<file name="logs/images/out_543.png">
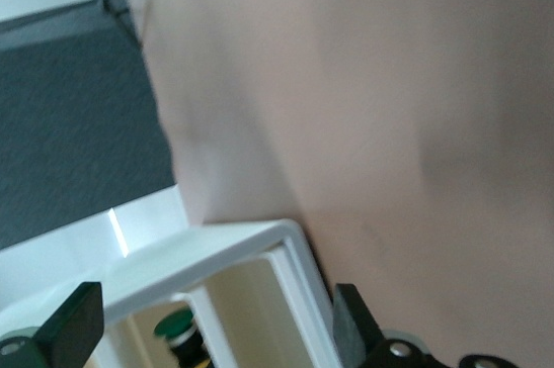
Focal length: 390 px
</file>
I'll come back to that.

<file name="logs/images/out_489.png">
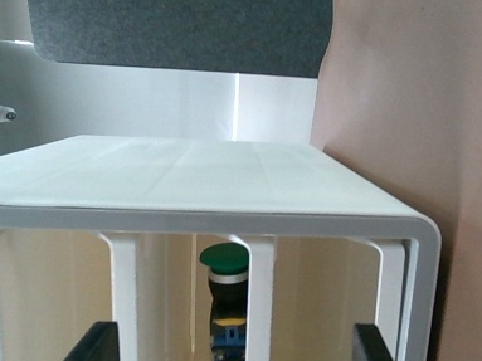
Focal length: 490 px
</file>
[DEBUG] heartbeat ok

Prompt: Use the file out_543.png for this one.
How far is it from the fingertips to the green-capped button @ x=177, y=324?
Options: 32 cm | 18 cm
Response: 18 cm

